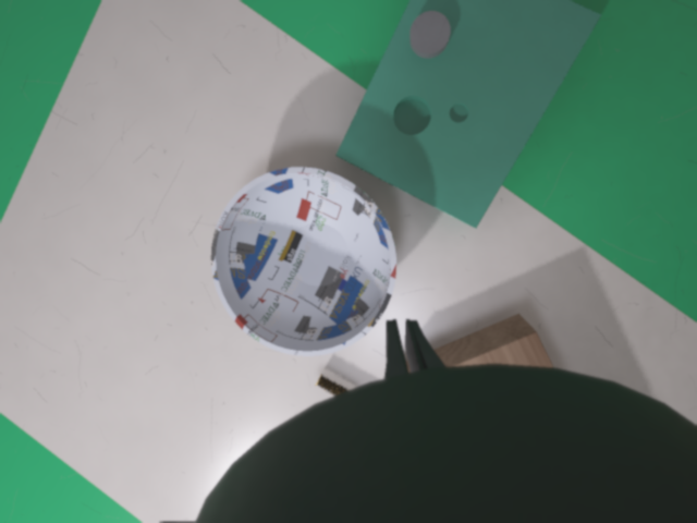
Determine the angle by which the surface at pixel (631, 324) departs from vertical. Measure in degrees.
90 deg
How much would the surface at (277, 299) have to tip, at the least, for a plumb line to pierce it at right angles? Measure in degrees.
41 deg
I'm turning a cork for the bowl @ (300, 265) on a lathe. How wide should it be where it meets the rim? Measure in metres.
0.104 meters
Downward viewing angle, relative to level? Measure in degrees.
77 deg
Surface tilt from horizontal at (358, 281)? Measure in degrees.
36 deg
